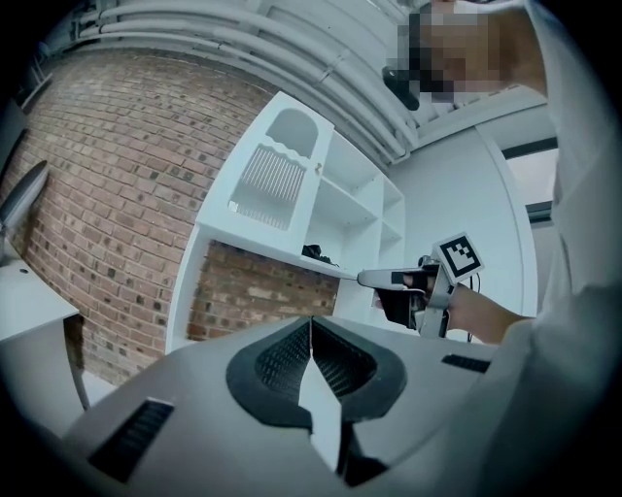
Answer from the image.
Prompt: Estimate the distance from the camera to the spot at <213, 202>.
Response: Approximately 12.9 in.

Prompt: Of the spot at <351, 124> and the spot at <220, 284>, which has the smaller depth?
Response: The spot at <220, 284>.

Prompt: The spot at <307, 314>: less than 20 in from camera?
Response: Nope.

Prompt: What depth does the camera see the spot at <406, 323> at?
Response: Approximately 8.2 in.

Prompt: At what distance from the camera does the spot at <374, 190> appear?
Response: Approximately 32.3 in.

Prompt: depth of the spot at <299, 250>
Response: Approximately 17.3 in.

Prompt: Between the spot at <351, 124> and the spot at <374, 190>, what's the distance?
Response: Approximately 33.4 in.

